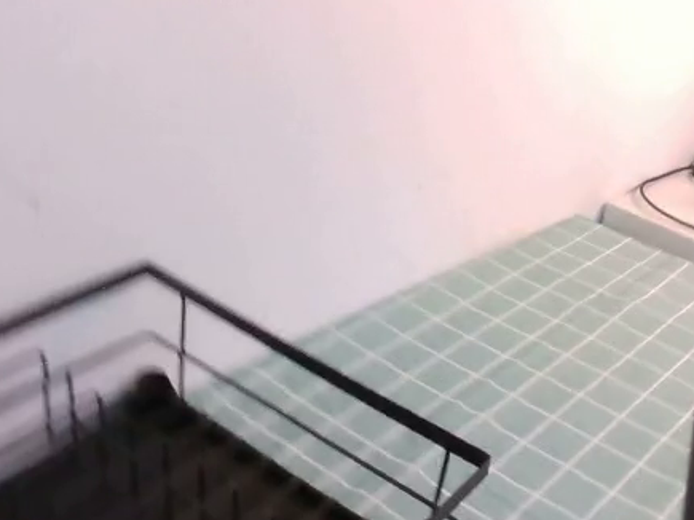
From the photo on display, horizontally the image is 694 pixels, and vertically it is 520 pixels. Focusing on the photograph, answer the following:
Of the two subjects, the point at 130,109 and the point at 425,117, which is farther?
the point at 425,117

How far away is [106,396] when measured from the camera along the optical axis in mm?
733

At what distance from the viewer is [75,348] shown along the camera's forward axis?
696 millimetres

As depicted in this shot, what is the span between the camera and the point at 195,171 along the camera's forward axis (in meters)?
0.705

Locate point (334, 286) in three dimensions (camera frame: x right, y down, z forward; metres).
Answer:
(-0.012, 0.024, 0.887)

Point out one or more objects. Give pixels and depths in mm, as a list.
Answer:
- rack (222, 469): 682 mm

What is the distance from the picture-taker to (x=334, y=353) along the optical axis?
0.837 m

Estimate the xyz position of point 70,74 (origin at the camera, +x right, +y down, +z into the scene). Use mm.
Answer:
(-166, -112, 597)

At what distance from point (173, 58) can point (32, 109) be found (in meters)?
0.101

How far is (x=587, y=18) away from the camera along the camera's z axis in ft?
3.273

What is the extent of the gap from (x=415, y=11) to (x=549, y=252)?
0.395 meters

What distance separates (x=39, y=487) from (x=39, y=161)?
0.208 m

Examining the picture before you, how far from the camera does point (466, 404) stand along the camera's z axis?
2.612 ft

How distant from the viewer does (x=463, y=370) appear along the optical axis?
841 mm

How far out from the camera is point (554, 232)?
3.776 ft

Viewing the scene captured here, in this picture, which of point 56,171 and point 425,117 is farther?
point 425,117

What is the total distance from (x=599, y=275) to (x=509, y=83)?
9.91 inches
